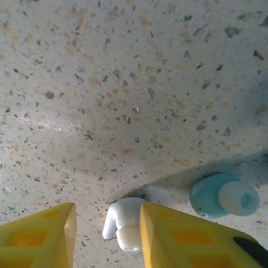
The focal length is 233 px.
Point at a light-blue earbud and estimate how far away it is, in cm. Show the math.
Location: (224, 199)
Endpoints: (189, 197), (257, 193)
Apparent size = sqrt((257 - 189)^2 + (197 - 193)^2) = 68 px
Physical size: about 2.4 cm
Distance = focal length * physical size / apparent size = 233 * 2.4 / 68 = 8.2 cm
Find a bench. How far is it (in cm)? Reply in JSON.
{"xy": [63, 73], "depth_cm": 9.3}
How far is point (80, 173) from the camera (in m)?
0.110
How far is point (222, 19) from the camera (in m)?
0.074
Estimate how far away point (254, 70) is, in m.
0.078
